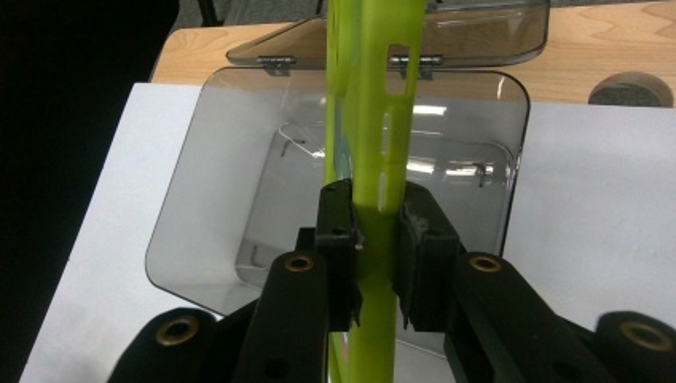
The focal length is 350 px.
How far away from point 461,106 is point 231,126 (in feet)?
0.644

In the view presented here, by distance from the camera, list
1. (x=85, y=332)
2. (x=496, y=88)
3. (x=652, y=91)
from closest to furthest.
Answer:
(x=496, y=88) < (x=652, y=91) < (x=85, y=332)

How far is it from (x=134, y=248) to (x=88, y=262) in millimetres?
81

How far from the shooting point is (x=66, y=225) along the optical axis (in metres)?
0.699

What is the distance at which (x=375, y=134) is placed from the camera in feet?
0.272

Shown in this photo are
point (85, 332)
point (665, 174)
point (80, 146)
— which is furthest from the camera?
point (80, 146)

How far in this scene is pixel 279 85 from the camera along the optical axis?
278 millimetres

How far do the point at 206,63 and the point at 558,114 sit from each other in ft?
1.342

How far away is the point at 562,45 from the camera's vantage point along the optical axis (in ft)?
0.936

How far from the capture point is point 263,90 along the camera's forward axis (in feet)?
0.963

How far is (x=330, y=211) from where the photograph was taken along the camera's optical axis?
0.088 metres

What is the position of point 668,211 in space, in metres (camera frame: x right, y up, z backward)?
(0.208, -0.013, -0.216)

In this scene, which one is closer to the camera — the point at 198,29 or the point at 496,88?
the point at 496,88

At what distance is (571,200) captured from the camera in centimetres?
23.9

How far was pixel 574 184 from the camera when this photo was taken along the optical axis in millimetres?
240

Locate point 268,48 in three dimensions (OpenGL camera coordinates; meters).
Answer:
(-0.056, 0.116, -0.281)

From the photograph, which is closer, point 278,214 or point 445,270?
point 445,270

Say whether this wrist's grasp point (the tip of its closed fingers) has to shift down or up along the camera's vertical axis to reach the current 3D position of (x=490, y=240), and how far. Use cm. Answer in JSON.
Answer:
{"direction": "down", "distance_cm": 2.9}

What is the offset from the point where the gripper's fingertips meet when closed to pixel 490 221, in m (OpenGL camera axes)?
(0.104, -0.016, -0.144)

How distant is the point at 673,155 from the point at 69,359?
0.595m

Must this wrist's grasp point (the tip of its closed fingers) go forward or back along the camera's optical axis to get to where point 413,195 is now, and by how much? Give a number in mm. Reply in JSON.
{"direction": "back", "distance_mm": 18}

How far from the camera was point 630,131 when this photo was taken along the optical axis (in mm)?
235

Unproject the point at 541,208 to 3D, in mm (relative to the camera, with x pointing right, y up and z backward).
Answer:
(145, -12, -245)

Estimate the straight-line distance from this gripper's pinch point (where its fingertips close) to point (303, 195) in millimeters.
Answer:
217

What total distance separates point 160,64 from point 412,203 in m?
0.525

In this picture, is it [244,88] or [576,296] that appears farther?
[244,88]

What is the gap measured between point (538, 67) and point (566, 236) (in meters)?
0.145
